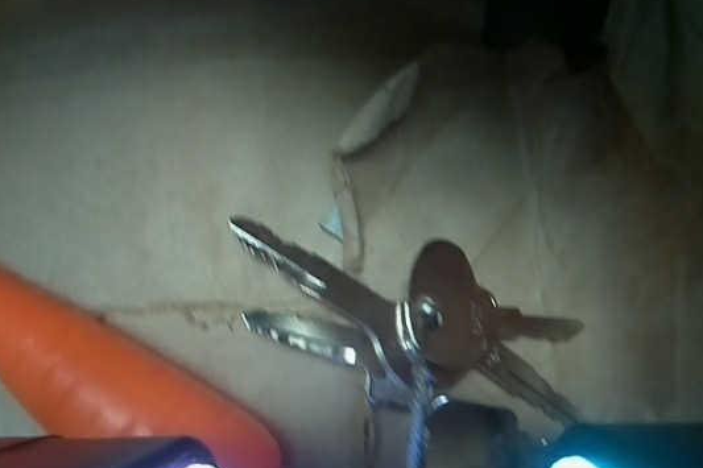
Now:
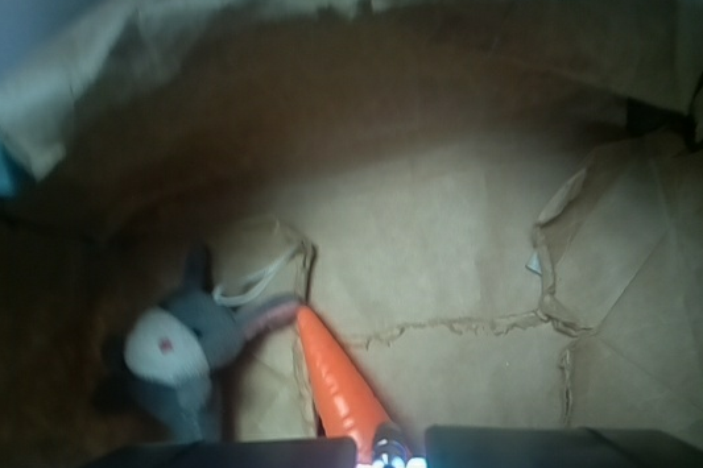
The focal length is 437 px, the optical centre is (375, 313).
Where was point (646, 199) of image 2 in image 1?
[500, 144]
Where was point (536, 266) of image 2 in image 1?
[335, 227]
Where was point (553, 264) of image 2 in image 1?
[361, 224]
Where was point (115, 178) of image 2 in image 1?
out of view
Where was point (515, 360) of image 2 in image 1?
[294, 375]
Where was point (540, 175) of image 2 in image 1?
[351, 87]
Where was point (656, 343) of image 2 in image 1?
[501, 354]
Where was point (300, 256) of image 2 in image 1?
out of view
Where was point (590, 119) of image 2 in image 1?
[431, 16]
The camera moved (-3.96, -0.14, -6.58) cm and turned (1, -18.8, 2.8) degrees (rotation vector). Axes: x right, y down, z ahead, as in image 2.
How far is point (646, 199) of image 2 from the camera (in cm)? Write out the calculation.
In image 1: (500, 144)
Lens distortion: too large to triangulate
Depth ≈ 16.6 cm
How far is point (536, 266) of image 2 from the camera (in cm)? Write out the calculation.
In image 1: (335, 227)
Lens distortion: small
Corrected for the turn = (335, 227) rotated by (-1, 18.8, -2.8) degrees = (476, 232)
Parallax in x = 476 - 536 = -60 px
Pixels from centre = 476 - 375 = 101 px
Depth = (focal length × move right - pixels from centre × move ahead) / parallax = (437 × (-3.96) - 101 × (-6.58)) / (-60) = (-1730.52 - (-664.58)) / (-60) = -1065.94 / (-60) = 17.8 cm
